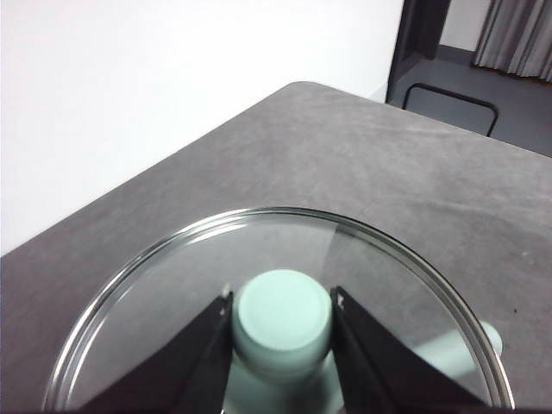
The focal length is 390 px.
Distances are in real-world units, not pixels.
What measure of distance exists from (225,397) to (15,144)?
0.44m

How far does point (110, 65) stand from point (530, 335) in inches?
22.95

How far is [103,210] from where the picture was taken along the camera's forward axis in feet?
1.79

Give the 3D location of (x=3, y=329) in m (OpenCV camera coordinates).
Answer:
(-0.289, 0.127, 0.405)

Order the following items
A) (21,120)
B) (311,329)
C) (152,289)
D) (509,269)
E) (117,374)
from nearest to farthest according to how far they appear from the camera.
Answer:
(311,329)
(117,374)
(152,289)
(21,120)
(509,269)

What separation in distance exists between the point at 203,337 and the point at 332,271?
93 millimetres

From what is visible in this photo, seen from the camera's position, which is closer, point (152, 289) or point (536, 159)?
point (152, 289)

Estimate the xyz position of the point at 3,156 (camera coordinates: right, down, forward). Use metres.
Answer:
(-0.307, -0.056, 0.431)

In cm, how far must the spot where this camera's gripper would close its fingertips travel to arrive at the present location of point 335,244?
6.4

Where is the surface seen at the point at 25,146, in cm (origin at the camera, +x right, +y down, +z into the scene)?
(-29.2, -7.0, 44.7)

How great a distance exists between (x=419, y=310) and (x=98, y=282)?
1.309 ft

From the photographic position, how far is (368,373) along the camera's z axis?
3.17 inches

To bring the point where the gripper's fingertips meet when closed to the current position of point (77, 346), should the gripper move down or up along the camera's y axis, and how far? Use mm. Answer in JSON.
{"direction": "down", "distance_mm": 22}

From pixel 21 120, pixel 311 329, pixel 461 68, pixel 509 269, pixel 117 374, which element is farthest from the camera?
pixel 461 68

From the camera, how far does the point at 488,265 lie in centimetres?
50.1

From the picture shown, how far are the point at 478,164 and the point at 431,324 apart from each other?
1.932 feet

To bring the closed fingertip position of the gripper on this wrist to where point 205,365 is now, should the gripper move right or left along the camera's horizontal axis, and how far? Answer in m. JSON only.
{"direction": "left", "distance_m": 0.018}

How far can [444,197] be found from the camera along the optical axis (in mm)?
598

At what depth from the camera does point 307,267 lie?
177mm

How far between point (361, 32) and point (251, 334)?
112.2 centimetres

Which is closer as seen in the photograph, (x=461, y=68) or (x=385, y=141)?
(x=385, y=141)

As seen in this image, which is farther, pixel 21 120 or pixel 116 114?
pixel 116 114

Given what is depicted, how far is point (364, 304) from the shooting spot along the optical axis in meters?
0.16

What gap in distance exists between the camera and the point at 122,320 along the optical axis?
0.16m

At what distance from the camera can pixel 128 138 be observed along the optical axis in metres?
0.56

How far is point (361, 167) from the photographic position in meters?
0.65

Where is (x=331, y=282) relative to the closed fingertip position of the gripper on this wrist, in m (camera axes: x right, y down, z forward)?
(0.020, 0.003, 0.048)
